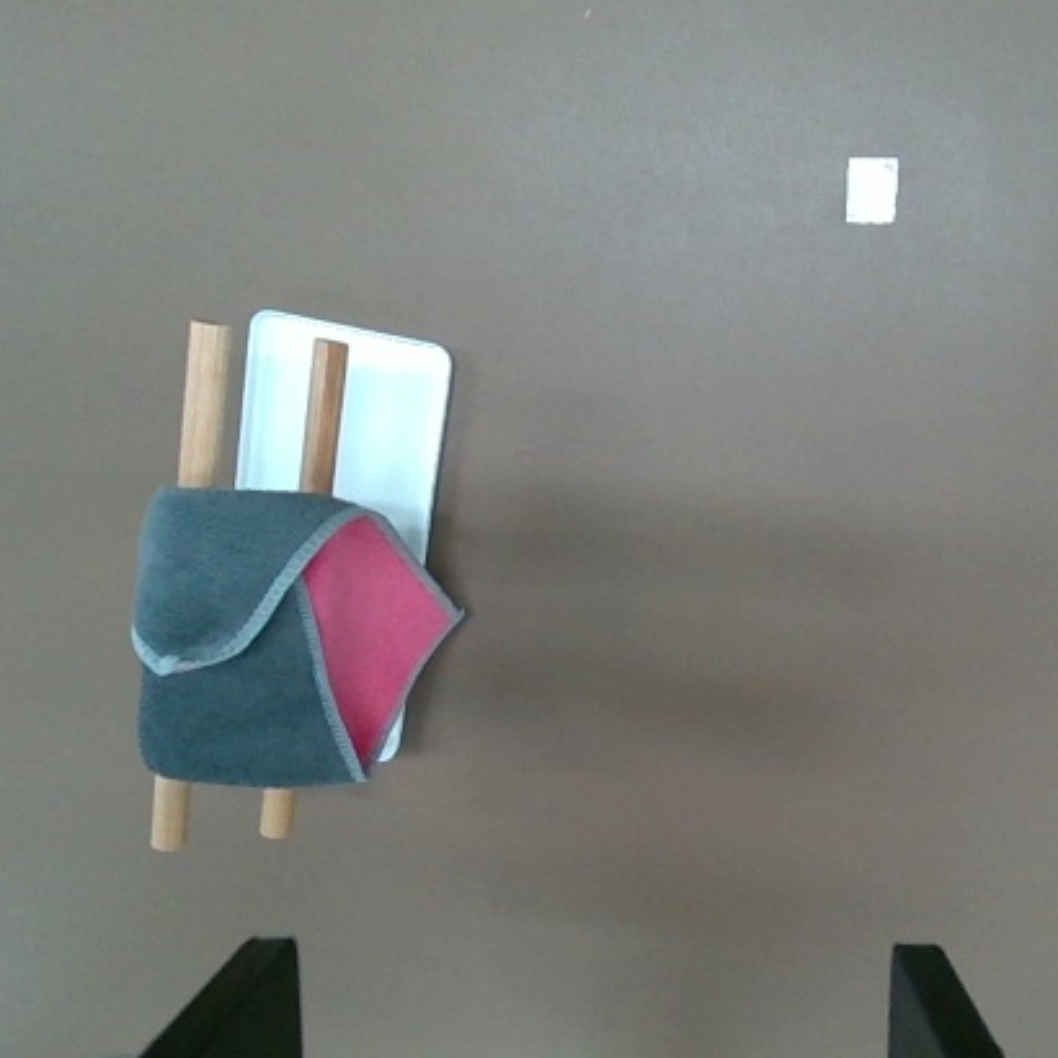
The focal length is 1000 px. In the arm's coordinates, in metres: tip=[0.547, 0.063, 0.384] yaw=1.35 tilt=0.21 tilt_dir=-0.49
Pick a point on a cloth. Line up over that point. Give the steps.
Cloth: at (246, 664)
Where the gripper would land: (683, 491)
Error right in the picture ≈ -0.183 m
Error up in the picture ≈ -0.046 m
Picture right, in the arm's axes = (cos(yaw), sin(yaw)) = (cos(1.35), sin(1.35)) = (0.219, 0.976)
Picture up, in the arm's axes = (-sin(yaw), cos(yaw)) = (-0.976, 0.219)
Move = error right · picture right + error up · picture up = -0.183 · (0.219, 0.976) + (-0.046) · (-0.976, 0.219) = (0.005, -0.189) m
Goal = tip + move = (0.547, 0.063) + (0.005, -0.189) = (0.552, -0.126) m
Distance to move = √(0.005² + (-0.189)²) = 0.189 m
Already lined up (within 0.02 m)? 0.189 ≥ 0.02, so no
